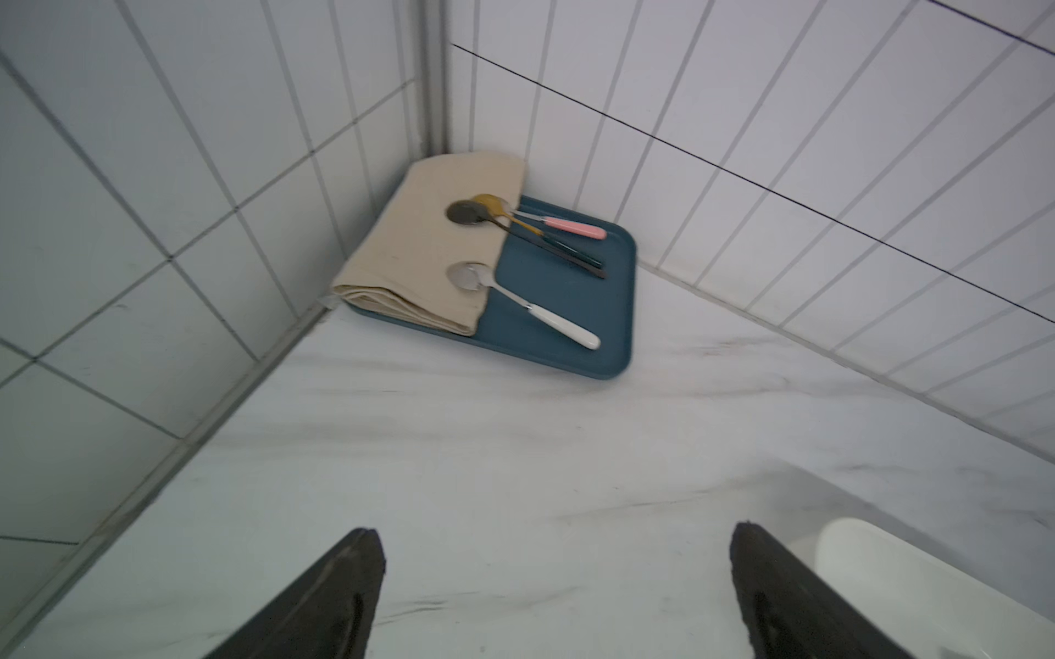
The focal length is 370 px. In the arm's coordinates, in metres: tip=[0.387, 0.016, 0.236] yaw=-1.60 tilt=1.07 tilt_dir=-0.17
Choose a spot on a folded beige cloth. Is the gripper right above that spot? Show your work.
Folded beige cloth: pixel (423, 241)
Where the gripper would land: (466, 572)
Gap right in the image ~ -0.079 m
Gap up in the image ~ 0.291 m
Image right, in the arm's axes = (cos(yaw), sin(yaw)) = (cos(-1.60), sin(-1.60)) = (-0.029, -1.000)
Image up, in the arm's axes = (-sin(yaw), cos(yaw)) = (1.000, -0.029)
Move = gap right * image right + gap up * image up = -0.079 * (-0.029, -1.000) + 0.291 * (1.000, -0.029) = (0.293, 0.071) m
New position = tip + move = (0.387, 0.016) + (0.293, 0.071) = (0.680, 0.087) m
Length of the move = sqrt(0.293**2 + 0.071**2) = 0.301 m
Lined up (within 0.02 m)? 0.301 >= 0.02, so no
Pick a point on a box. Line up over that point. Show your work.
Box: pixel (855, 560)
Where the gripper would land: (466, 572)
Gap right in the image ~ 0.345 m
Gap up in the image ~ 0.009 m
Image right, in the arm's axes = (cos(yaw), sin(yaw)) = (cos(-1.60), sin(-1.60)) = (-0.029, -1.000)
Image up, in the arm's axes = (-sin(yaw), cos(yaw)) = (1.000, -0.029)
Move = gap right * image right + gap up * image up = 0.345 * (-0.029, -1.000) + 0.009 * (1.000, -0.029) = (-0.001, -0.345) m
New position = tip + move = (0.387, 0.016) + (-0.001, -0.345) = (0.386, -0.329) m
Length of the move = sqrt((-0.001)**2 + (-0.345)**2) = 0.345 m
Already lined up (within 0.02 m)? 0.345 >= 0.02, so no
